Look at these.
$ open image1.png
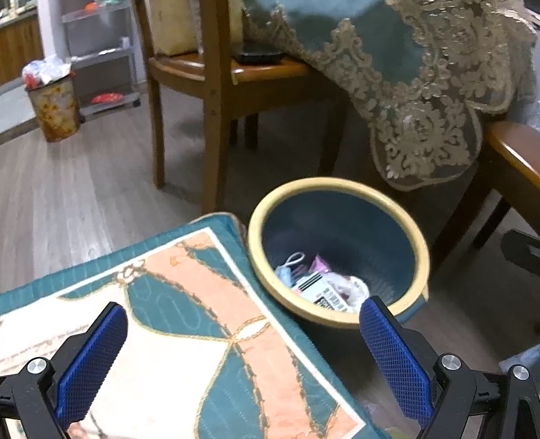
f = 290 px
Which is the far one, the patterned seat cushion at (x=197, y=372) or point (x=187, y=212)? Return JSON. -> {"value": "point (x=187, y=212)"}
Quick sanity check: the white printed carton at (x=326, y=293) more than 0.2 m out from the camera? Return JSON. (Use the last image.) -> {"value": true}
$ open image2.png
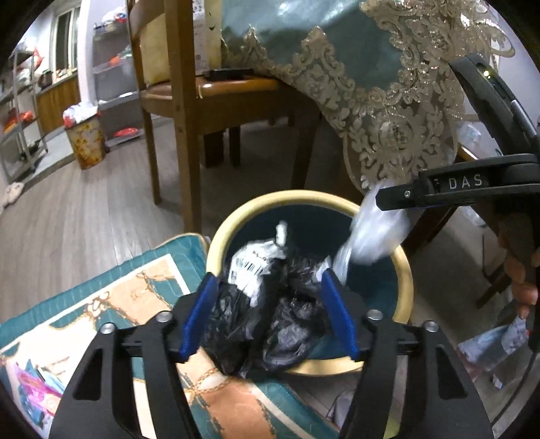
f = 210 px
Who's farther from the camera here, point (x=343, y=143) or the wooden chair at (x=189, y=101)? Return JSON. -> {"value": "point (x=343, y=143)"}
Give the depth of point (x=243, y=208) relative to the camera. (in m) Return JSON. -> {"value_m": 0.285}
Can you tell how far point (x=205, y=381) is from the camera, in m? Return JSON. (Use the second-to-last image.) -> {"value_m": 0.265}
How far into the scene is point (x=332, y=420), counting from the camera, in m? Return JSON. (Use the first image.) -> {"value_m": 0.240}
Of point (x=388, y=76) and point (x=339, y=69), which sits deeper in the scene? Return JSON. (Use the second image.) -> {"value": "point (x=339, y=69)"}
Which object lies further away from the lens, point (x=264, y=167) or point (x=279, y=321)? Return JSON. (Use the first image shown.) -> {"value": "point (x=264, y=167)"}
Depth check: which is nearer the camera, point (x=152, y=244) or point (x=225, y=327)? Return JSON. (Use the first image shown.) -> {"value": "point (x=225, y=327)"}
